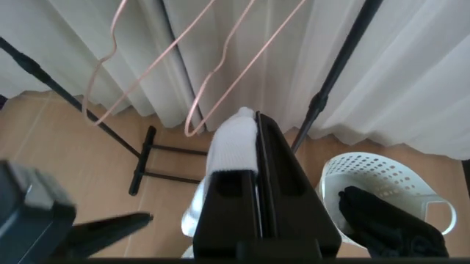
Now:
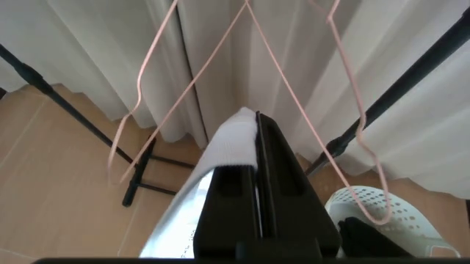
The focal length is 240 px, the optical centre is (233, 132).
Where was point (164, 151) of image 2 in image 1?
[165, 139]
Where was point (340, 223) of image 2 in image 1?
[340, 193]
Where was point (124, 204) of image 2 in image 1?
[130, 193]
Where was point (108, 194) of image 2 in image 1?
[114, 185]
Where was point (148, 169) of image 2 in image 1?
[151, 158]
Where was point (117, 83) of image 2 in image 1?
[112, 74]
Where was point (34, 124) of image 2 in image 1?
[37, 126]
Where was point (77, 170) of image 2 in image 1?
[83, 165]
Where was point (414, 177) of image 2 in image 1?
[409, 142]
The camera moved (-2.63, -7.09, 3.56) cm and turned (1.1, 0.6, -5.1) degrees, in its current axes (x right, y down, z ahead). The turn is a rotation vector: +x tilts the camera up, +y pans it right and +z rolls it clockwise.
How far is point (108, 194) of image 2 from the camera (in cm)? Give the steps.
Same point in image 1: (114, 185)
Lens distortion: small
With the camera's turn undone = (114, 185) rotated by (-1.1, -0.6, 5.1) degrees = (106, 179)
Disparity in y = 179 - 194 = -15 px
Pixels from centre = 179 - 132 = 47 px
Depth = (focal length × move down - pixels from centre × move ahead) / disparity = (240 × (-7.09) - 47 × 3.56) / (-15) = (-1701.6 - 167.32) / (-15) = -1868.92 / (-15) = 124.6 cm
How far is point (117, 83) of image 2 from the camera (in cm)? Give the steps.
Same point in image 1: (112, 74)
Lens distortion: small
With the camera's turn undone = (112, 74) rotated by (-1.1, -0.6, 5.1) degrees = (115, 68)
Disparity in y = 68 - 83 = -15 px
Pixels from centre = 68 - 132 = -64 px
Depth = (focal length × move down - pixels from centre × move ahead) / disparity = (240 × (-7.09) - (-64) × 3.56) / (-15) = (-1701.6 - (-227.84)) / (-15) = -1473.76 / (-15) = 98.3 cm
